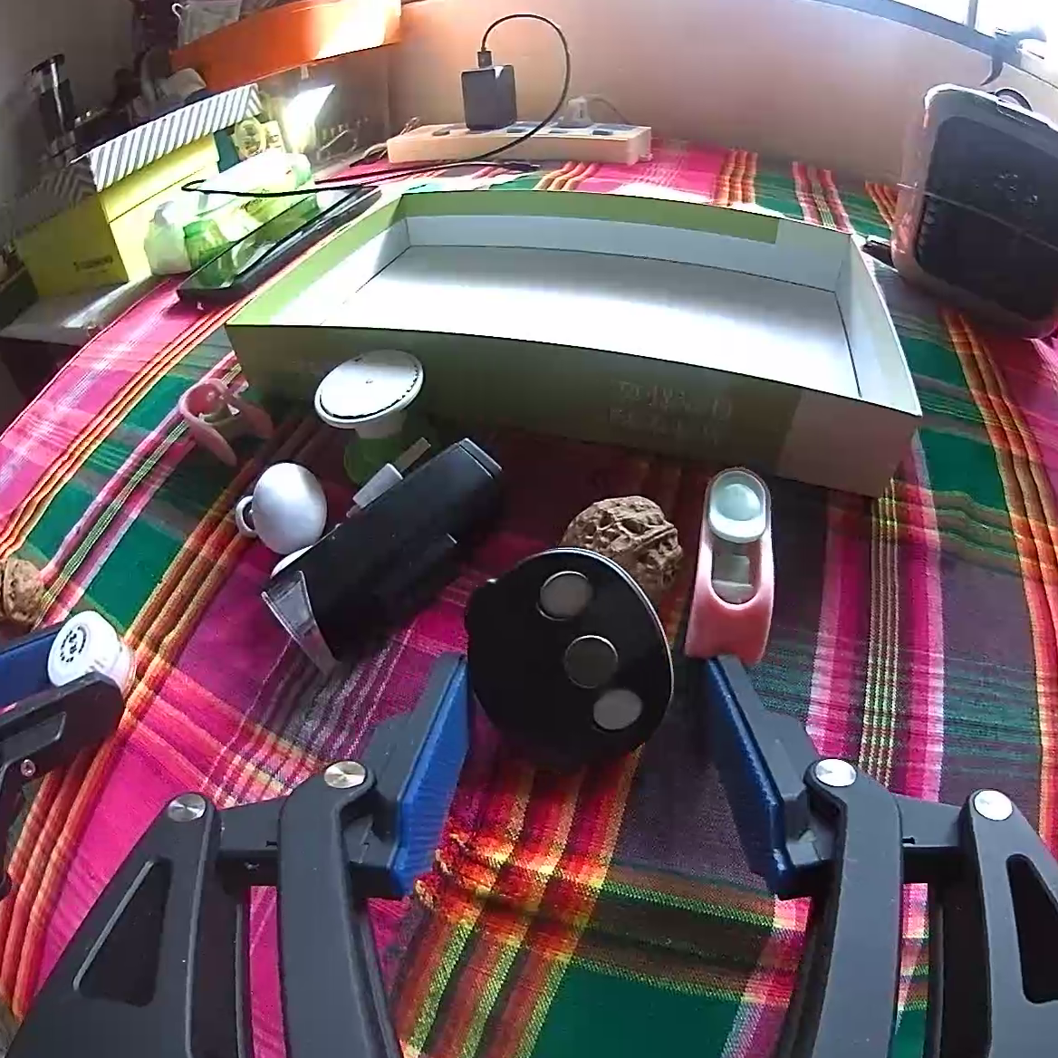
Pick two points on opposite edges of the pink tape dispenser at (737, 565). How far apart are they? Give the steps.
True size: about 1.8 cm
Opposite edges: (697, 560), (773, 570)
Size in pixels = sqrt((773 - 697)^2 + (570 - 560)^2) = 77 px
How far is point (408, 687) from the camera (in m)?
0.13
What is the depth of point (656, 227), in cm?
24.7
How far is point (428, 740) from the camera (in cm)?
8.7
